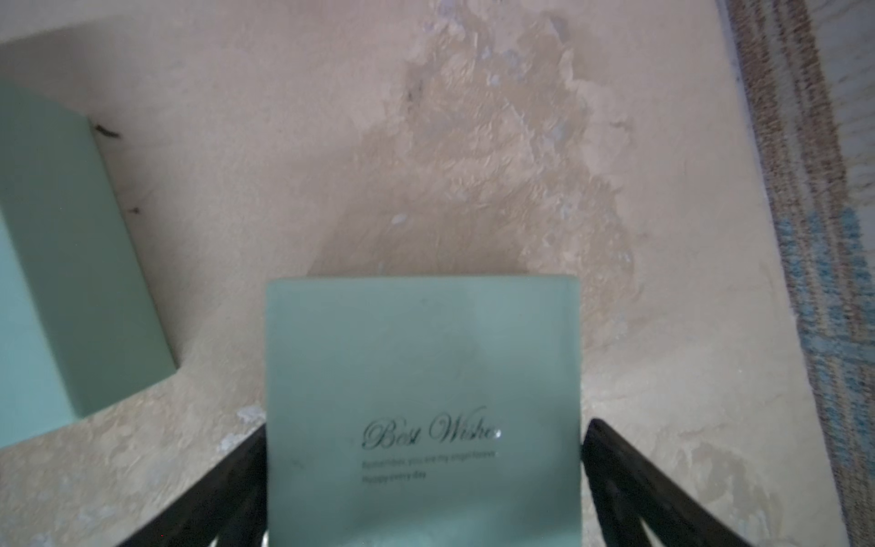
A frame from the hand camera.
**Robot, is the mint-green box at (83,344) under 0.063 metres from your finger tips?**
No

